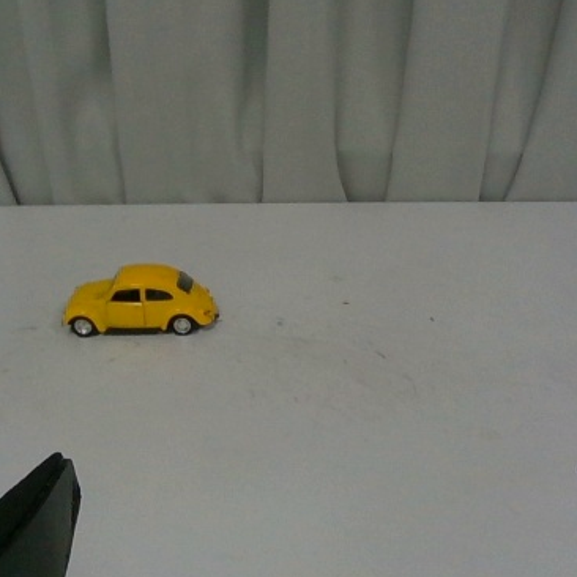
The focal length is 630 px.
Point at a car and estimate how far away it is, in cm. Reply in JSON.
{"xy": [150, 297], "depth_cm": 47.4}
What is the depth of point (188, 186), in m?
0.683
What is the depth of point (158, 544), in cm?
33.5
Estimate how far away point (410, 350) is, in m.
0.489
